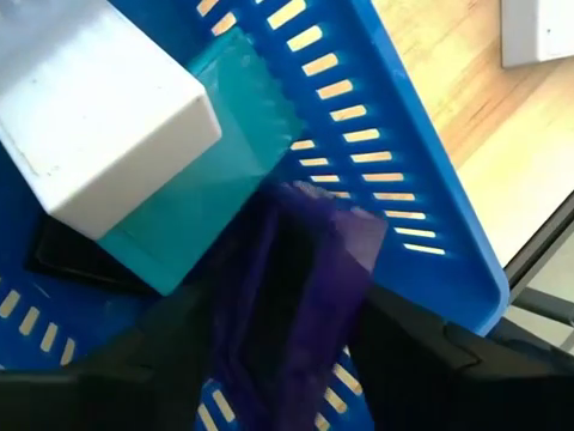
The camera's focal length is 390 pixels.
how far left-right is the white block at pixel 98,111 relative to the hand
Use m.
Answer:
left: 0.037 m
